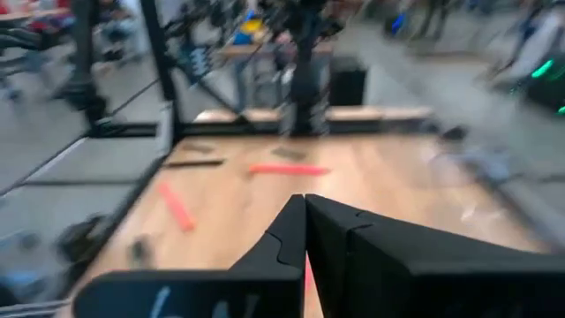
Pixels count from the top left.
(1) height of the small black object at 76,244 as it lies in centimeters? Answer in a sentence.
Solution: It's 5.7 cm tall.
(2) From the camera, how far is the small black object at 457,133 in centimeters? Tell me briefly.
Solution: Roughly 74.3 cm.
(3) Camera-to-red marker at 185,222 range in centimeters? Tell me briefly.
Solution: 51.8 cm from the camera.
